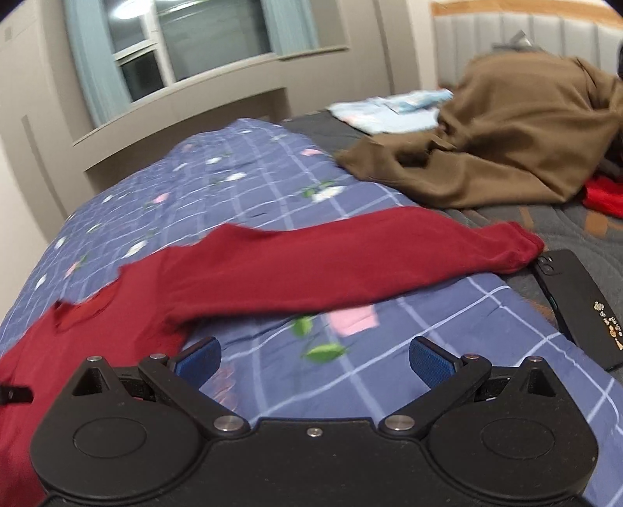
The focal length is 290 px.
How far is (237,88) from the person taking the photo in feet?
4.598

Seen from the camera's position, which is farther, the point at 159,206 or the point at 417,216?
the point at 159,206

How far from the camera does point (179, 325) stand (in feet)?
0.814

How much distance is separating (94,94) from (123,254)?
1.899m

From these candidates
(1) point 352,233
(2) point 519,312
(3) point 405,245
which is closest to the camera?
(2) point 519,312

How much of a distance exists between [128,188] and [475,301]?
1.086 metres

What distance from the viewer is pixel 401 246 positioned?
0.894 ft

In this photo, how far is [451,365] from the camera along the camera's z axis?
8.9 centimetres

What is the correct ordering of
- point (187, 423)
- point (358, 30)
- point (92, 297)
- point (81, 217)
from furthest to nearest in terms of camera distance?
1. point (358, 30)
2. point (81, 217)
3. point (92, 297)
4. point (187, 423)

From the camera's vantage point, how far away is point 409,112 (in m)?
0.860

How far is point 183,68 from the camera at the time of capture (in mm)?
1719

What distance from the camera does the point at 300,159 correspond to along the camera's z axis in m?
0.546

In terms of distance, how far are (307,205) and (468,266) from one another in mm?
235

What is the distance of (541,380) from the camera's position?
0.218 feet

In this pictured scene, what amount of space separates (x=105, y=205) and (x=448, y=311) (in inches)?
41.43

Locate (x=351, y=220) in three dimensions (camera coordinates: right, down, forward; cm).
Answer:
(4.0, -5.5, 32.9)

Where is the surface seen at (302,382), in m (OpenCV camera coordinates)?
(-0.009, 0.079, 0.194)

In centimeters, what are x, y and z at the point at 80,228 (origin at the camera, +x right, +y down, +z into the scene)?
(-74.6, -12.7, 69.5)

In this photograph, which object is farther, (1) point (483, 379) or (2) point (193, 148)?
(2) point (193, 148)

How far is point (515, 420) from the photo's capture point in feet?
0.160

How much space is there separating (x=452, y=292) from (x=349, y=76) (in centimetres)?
184.1

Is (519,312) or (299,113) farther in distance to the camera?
(299,113)

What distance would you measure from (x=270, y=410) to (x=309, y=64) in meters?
1.840
